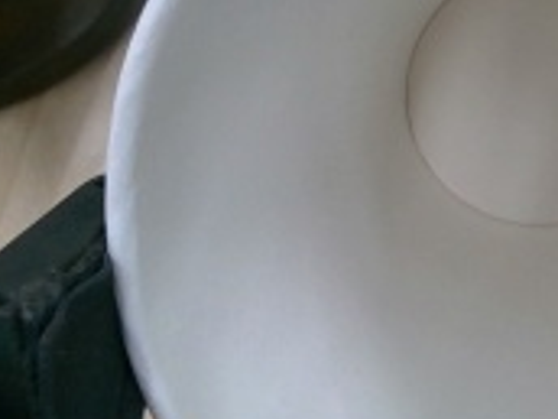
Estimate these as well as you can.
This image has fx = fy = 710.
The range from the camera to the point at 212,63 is 80 millimeters.
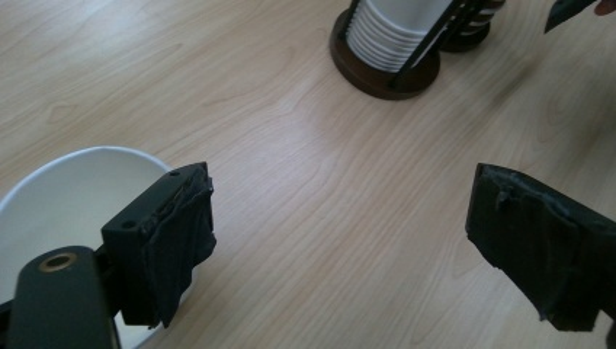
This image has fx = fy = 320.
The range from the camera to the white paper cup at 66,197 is 128 millimeters.
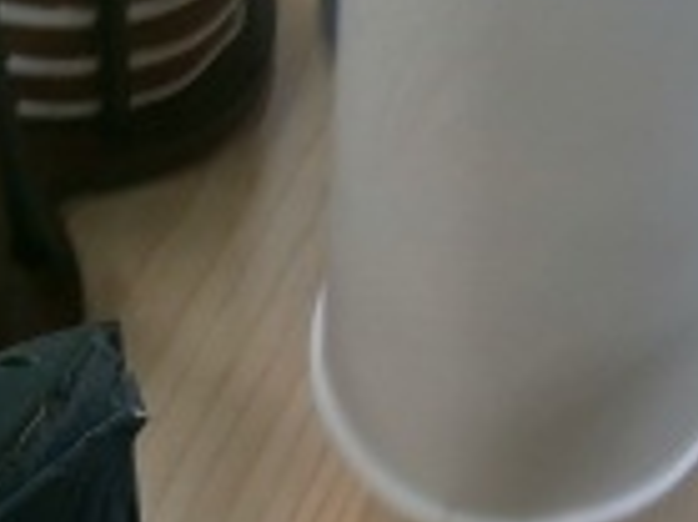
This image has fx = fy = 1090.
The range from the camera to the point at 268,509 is 224 millimeters.
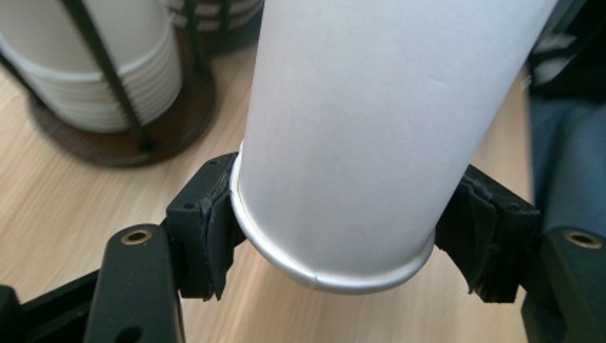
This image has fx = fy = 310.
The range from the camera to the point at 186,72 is 205 millimeters.
